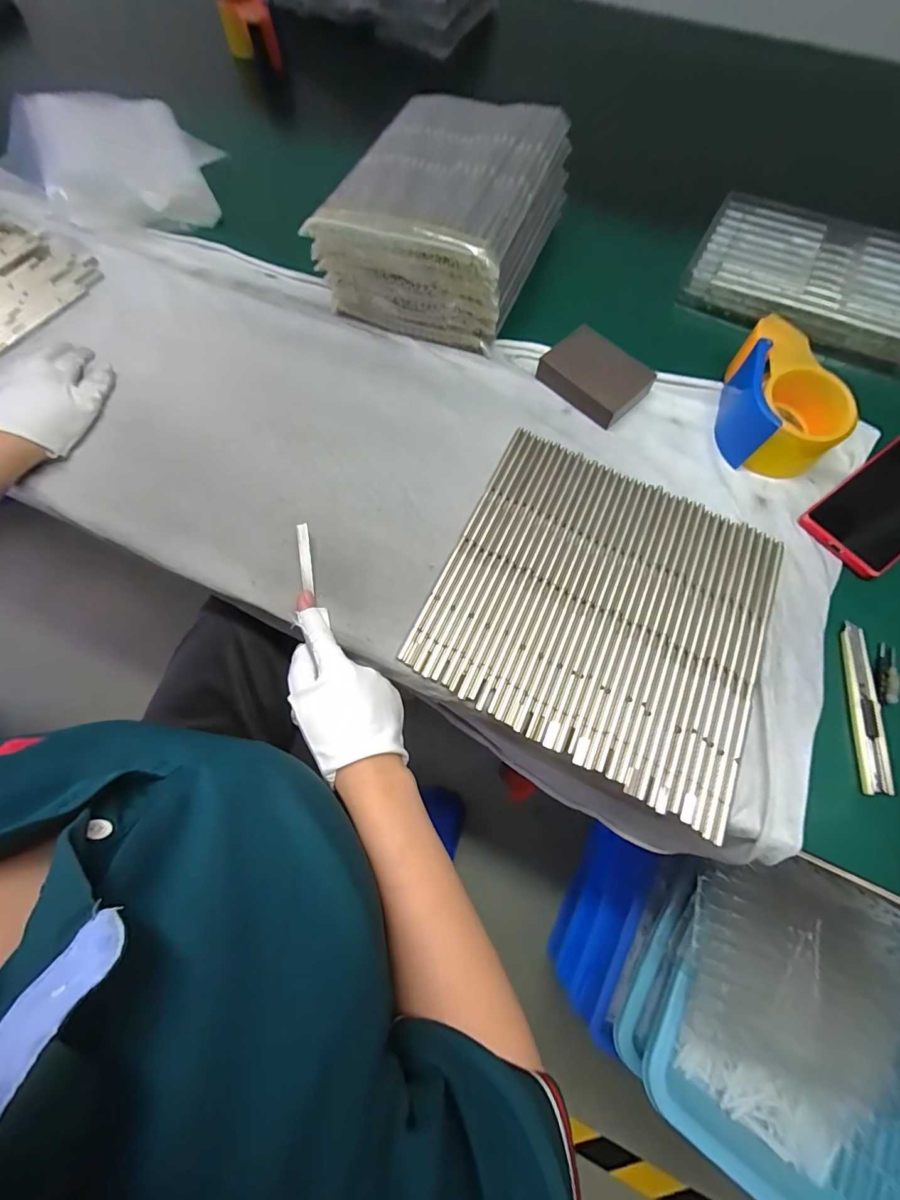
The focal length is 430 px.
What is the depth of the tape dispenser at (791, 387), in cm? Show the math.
Edges: (754, 325), (848, 437)
True size across the line of sight ~ 13.9 cm
Apparent size = sqrt((848 - 754)**2 + (437 - 325)**2) = 146 px
Distance from the camera = focal length * true size / apparent size = 430 * 13.9 / 146 = 40.9 cm
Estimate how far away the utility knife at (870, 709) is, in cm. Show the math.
Edges: (848, 621), (878, 796)
True size across the line of sight ~ 13.7 cm
Apparent size = sqrt((878 - 848)**2 + (796 - 621)**2) = 178 px
Distance from the camera = focal length * true size / apparent size = 430 * 13.7 / 178 = 33.1 cm
